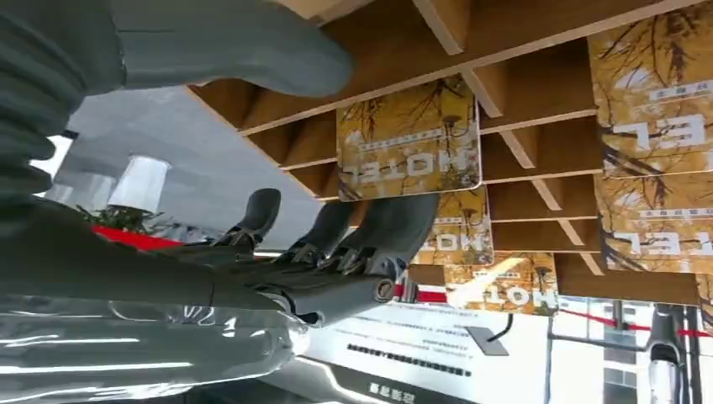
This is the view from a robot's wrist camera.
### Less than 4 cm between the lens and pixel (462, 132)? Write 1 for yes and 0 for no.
0

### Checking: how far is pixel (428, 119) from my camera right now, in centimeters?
About 11.0 cm

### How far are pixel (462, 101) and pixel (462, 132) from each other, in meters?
About 0.009 m

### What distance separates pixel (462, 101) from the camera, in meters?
About 0.105 m

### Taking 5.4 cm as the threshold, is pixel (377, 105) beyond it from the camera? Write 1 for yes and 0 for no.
1

